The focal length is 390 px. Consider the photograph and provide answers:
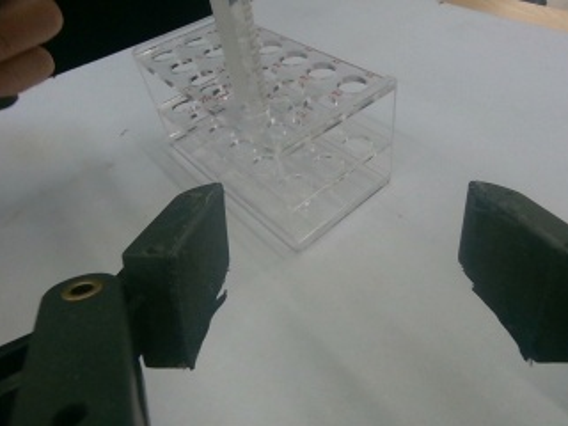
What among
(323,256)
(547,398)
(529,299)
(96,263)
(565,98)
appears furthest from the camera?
(565,98)

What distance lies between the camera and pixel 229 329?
19.4 cm

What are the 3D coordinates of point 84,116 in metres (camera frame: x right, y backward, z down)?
(-0.174, -0.353, -0.085)

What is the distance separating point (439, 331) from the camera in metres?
0.176

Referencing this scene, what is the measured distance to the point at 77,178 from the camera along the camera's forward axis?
295 mm

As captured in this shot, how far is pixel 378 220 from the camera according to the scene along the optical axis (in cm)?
22.5

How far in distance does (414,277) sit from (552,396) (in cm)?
7.6

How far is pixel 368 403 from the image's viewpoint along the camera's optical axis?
0.160 m

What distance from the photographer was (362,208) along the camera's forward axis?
0.234m

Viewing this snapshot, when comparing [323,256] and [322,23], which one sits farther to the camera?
[322,23]

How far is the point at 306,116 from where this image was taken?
0.189m

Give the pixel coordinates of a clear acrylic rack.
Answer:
(274, 134)

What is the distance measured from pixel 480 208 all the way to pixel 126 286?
0.257ft

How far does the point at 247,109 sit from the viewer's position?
0.188m

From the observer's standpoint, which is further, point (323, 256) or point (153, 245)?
point (323, 256)

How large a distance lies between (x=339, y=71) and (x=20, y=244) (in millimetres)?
225

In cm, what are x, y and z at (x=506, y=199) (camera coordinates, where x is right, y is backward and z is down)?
(5.1, -8.4, -0.3)
